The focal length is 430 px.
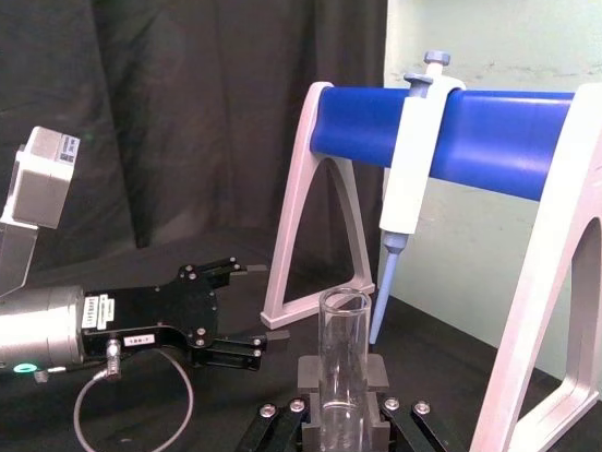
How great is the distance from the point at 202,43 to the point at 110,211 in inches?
12.43

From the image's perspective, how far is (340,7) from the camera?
30.28 inches

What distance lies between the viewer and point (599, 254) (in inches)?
11.50

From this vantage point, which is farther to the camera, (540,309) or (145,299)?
(145,299)

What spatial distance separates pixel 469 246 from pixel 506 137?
56.3cm

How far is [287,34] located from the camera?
76.7 centimetres

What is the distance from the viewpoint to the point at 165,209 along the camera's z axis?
2.529 feet

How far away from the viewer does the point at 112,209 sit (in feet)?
2.326

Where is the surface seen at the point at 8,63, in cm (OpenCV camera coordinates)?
(-38.3, -21.2, 56.5)

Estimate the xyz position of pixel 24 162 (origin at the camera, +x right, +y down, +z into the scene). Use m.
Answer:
(-0.140, -0.032, 0.218)

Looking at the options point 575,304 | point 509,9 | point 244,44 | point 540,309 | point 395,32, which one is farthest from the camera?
point 395,32

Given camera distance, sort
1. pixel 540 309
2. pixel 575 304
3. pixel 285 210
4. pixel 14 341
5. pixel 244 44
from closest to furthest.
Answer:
pixel 540 309
pixel 14 341
pixel 575 304
pixel 285 210
pixel 244 44

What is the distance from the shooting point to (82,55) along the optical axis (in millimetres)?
614

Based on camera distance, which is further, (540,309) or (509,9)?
(509,9)

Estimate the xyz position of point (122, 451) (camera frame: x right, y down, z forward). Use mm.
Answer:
(-144, 182, 344)

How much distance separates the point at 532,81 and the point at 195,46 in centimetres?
53.6

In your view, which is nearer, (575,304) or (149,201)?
(575,304)

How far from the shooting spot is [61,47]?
1.950 feet

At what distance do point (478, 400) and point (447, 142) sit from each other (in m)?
0.243

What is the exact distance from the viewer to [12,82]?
57.5 centimetres

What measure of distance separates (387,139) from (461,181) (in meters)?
0.084

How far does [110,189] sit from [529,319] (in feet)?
2.080

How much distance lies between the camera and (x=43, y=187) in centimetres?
22.4
